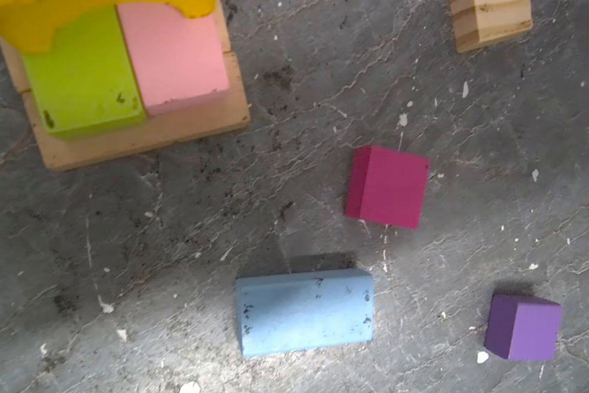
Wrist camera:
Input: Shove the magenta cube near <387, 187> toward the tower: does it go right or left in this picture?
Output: left
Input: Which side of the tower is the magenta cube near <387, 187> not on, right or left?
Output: left
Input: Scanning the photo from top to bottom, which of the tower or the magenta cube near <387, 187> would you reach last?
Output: the magenta cube
